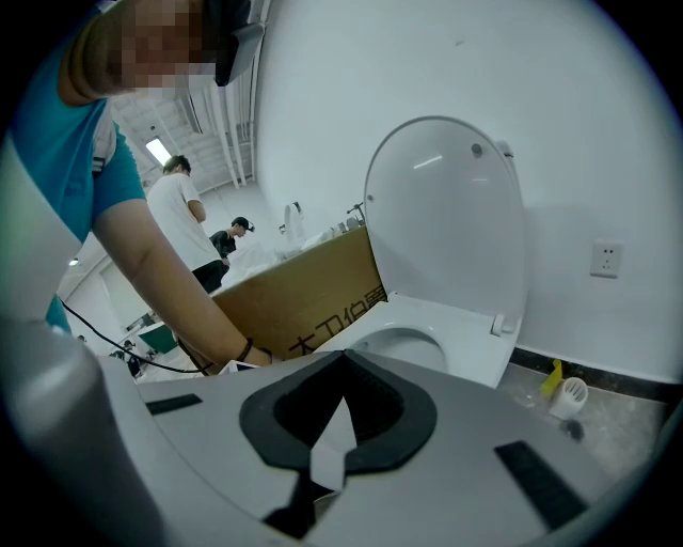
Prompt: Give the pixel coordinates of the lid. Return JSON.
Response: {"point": [448, 214]}

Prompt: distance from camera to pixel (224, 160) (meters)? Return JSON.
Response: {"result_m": 2.422}

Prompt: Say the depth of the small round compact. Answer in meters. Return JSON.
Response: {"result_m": null}

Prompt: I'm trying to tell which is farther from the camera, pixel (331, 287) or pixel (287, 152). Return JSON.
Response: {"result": "pixel (287, 152)"}

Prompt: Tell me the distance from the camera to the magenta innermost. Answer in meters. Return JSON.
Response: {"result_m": null}

